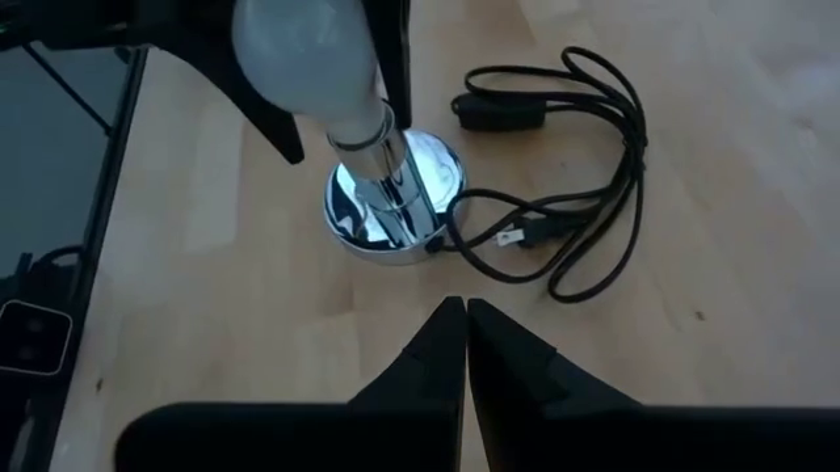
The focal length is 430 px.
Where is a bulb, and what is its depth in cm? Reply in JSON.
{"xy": [302, 38], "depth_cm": 16.4}
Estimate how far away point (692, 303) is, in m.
0.23
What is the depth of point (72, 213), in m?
0.37
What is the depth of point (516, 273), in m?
0.26
